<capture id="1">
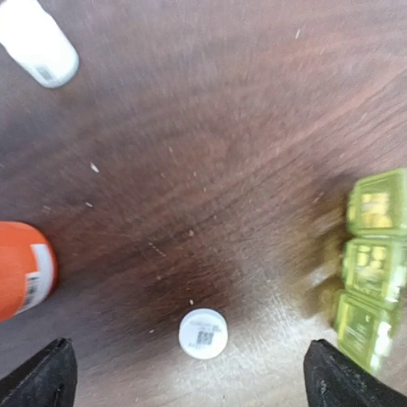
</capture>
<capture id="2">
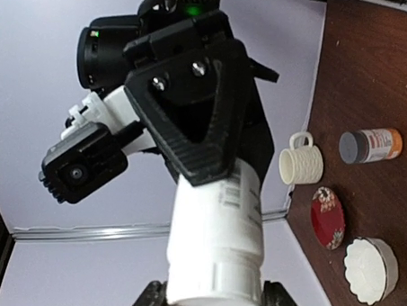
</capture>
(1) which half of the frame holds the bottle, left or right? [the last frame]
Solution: Right
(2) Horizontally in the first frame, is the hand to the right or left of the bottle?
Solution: Right
